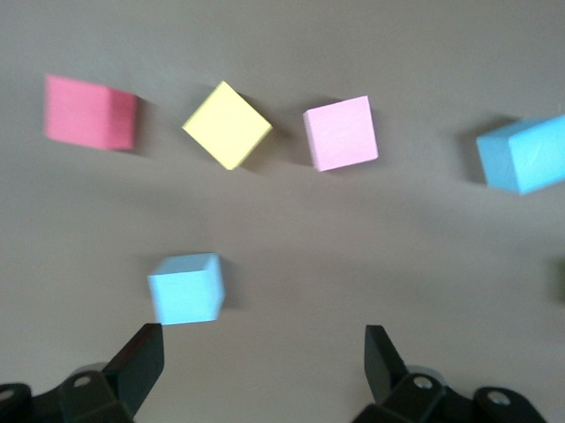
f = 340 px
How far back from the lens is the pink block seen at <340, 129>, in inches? 13.3 inches
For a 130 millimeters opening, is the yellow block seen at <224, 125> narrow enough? yes
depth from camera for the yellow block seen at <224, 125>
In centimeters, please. 33.2 centimeters
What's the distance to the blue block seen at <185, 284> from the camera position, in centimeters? 36.9 centimeters
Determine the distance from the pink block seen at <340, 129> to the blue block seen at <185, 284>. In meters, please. 0.229 meters
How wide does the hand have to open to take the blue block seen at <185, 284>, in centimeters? 8.5 centimeters
